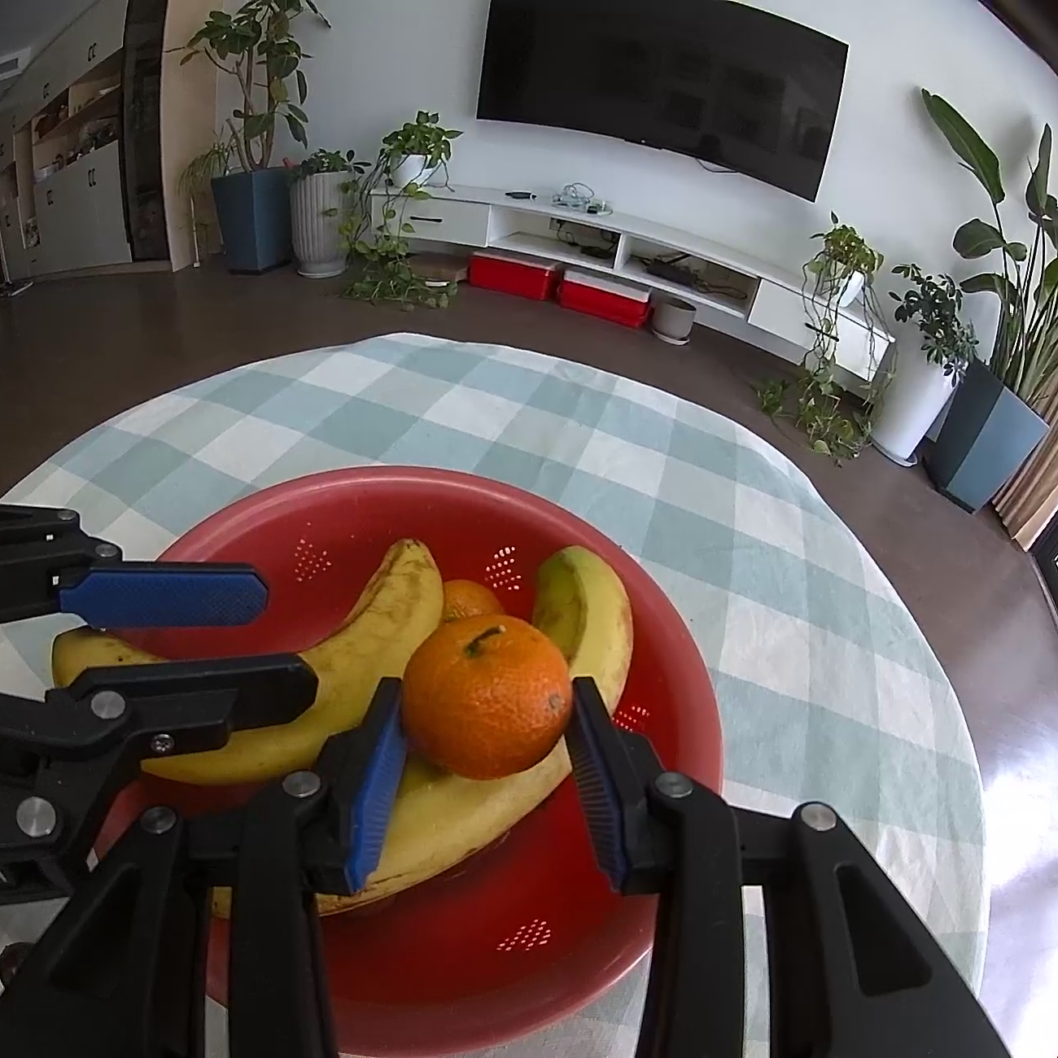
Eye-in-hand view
**Question:** How wide must the gripper open to fit around the small orange seen at (x=486, y=688)?
**Answer:** 36 mm

**Question:** i need the depth for the red bowl
**Answer:** 107 mm

**Question:** The small orange seen at (x=486, y=688) is how far from the camera?
**Answer:** 98 mm

